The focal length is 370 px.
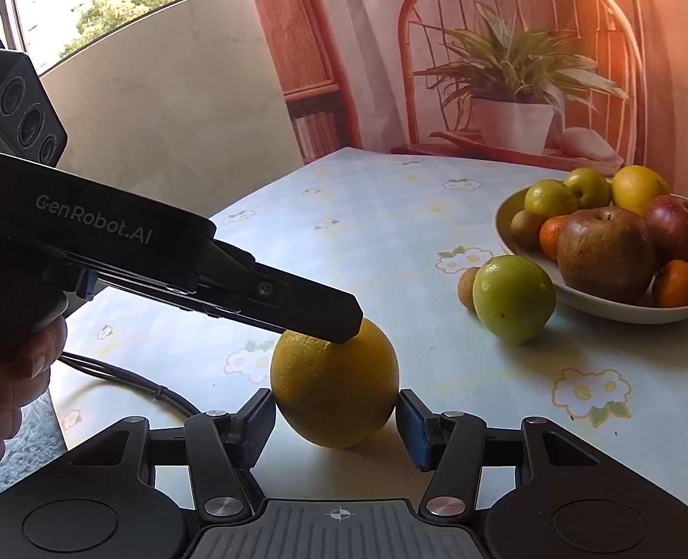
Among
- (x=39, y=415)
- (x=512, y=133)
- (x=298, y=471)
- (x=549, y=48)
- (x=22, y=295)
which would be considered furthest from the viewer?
(x=512, y=133)

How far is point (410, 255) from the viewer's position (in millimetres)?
303

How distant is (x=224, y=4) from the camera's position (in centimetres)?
77.6

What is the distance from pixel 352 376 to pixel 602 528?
90 millimetres

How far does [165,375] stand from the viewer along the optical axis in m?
0.243

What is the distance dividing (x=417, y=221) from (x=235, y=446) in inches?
11.71

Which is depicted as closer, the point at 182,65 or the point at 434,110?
the point at 434,110

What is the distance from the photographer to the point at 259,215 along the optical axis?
458 millimetres

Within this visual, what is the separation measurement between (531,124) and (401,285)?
0.408m

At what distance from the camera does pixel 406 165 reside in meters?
0.501

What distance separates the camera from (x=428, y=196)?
15.54 inches

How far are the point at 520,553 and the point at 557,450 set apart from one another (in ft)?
0.127

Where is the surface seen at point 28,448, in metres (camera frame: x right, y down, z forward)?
(-0.250, 0.128, 0.197)

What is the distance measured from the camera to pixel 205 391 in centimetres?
22.2

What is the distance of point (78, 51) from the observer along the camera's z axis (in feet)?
2.363

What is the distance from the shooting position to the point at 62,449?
0.197m

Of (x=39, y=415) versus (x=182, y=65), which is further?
(x=182, y=65)

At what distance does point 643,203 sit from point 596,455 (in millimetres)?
262

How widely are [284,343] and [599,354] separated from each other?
170mm

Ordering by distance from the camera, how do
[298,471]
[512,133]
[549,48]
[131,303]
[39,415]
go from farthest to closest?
1. [512,133]
2. [549,48]
3. [131,303]
4. [39,415]
5. [298,471]

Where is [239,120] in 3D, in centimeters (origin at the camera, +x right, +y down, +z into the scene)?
(-28.7, -44.4, 96.1)

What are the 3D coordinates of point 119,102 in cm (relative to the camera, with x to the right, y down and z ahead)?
(-60.7, -49.8, 82.5)

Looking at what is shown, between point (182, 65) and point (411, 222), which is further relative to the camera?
point (182, 65)
